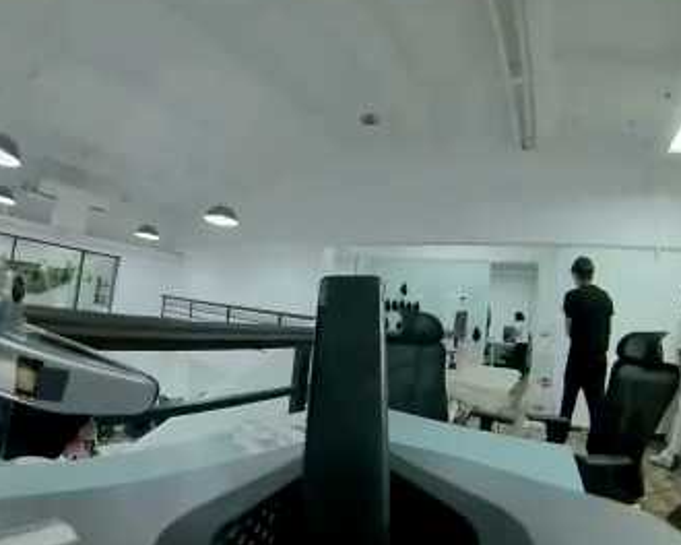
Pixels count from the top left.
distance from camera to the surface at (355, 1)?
Roughly 2.10 m.
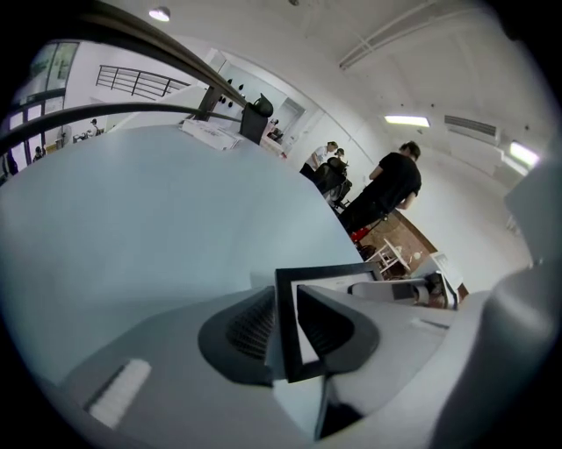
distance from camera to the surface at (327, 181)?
Roughly 1.62 m.
